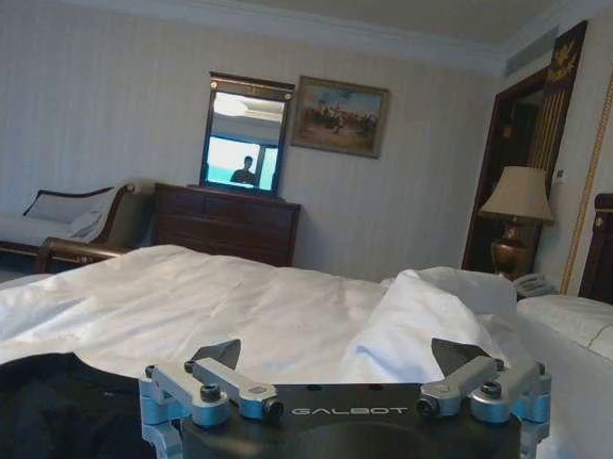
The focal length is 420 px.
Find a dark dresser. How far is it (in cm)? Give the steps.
Position in the image: (213, 222)
Edge pixels: (156, 212), (295, 235)
Apparent size = √((295 - 156)² + (235 - 212)²) = 141 px
Physical size ≈ 113.0 cm
Depth = focal length × physical size / apparent size = 420 × 113.0 / 141 = 336.6 cm
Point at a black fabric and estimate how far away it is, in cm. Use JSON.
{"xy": [54, 421], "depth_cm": 41.9}
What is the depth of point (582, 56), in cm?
252.8
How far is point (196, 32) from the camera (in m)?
3.637
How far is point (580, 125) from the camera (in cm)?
244.0
